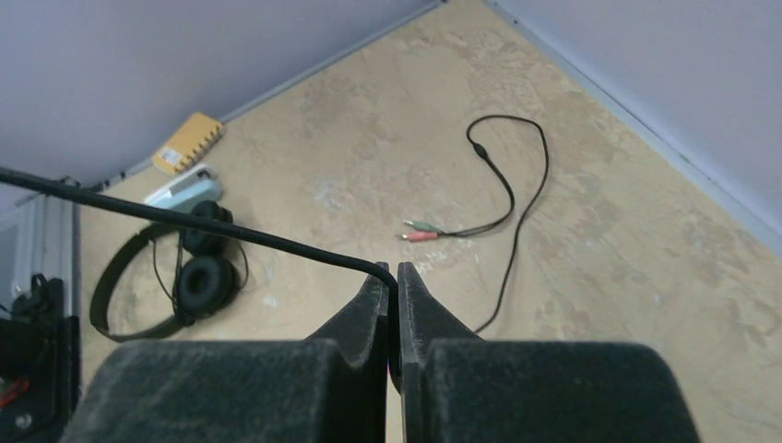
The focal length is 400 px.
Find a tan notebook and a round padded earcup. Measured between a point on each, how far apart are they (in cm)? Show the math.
Tan notebook: pixel (196, 136), depth ≈ 61.4 cm
Round padded earcup: pixel (207, 283), depth ≈ 44.9 cm
Difference across the image ≈ 22.6 cm
Depth difference = 61.4 − 44.9 = 16.5 cm
Straight-line distance = √(difference across the image² + depth difference²) = √(22.6² + 16.5²) = 28.0 cm
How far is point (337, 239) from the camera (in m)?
0.48
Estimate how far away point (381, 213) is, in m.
0.48
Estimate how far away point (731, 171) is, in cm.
38.7
